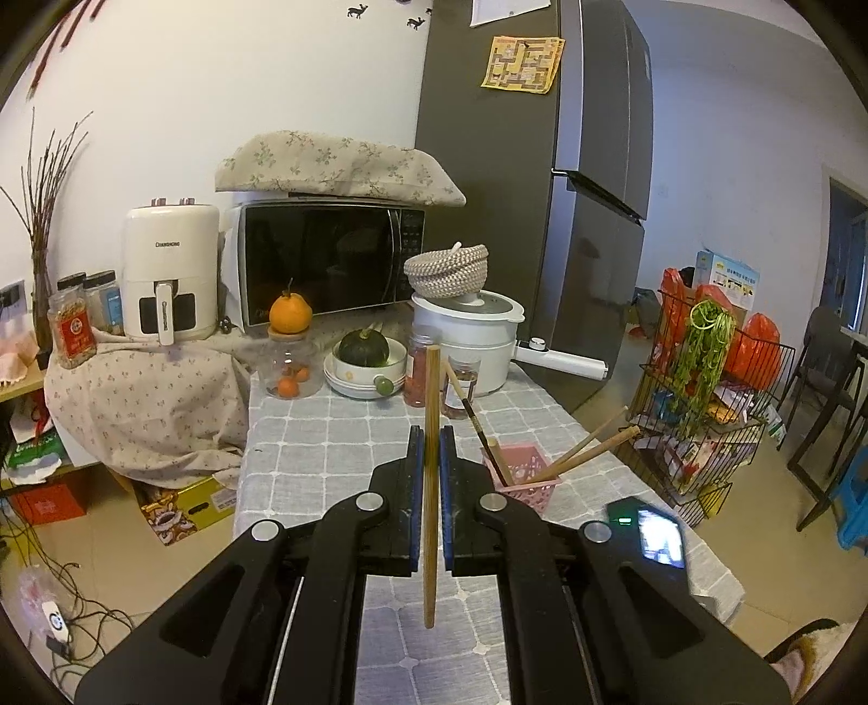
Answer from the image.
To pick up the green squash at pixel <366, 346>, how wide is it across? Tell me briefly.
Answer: About 99 millimetres.
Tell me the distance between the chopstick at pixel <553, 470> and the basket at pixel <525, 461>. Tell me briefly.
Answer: Approximately 63 millimetres.
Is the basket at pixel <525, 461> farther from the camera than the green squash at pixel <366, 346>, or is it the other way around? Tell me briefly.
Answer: The green squash is further.
